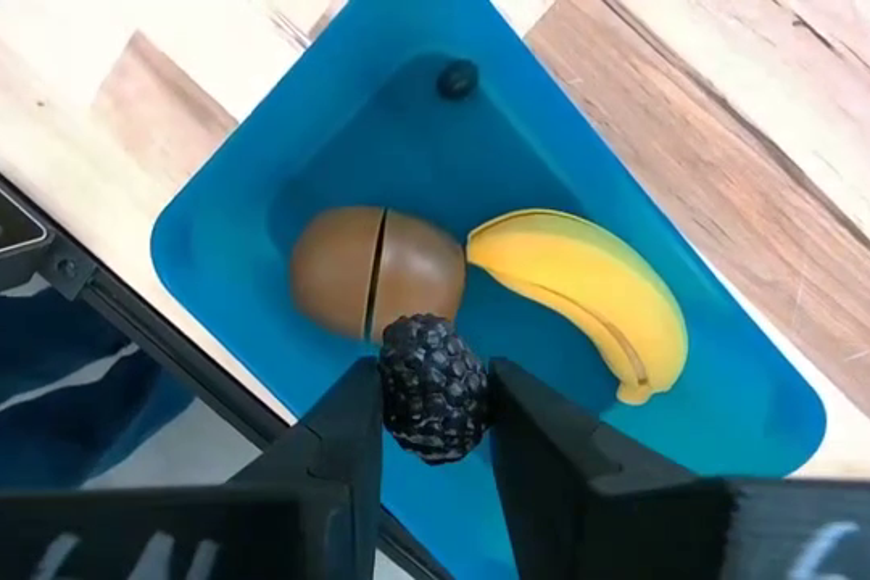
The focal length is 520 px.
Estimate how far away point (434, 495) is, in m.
0.198
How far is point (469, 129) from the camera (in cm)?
20.2
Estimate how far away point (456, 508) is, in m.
0.203
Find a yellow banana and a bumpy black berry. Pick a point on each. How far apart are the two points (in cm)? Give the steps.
Yellow banana: at (584, 306), depth: about 18.6 cm
Bumpy black berry: at (432, 387), depth: about 9.5 cm
Difference across the image: about 6.2 cm
Depth difference = 18.6 - 9.5 = 9.1 cm
Straight-line distance = sqrt(difference across the image^2 + depth difference^2) = sqrt(6.2^2 + 9.1^2) = 11.0 cm
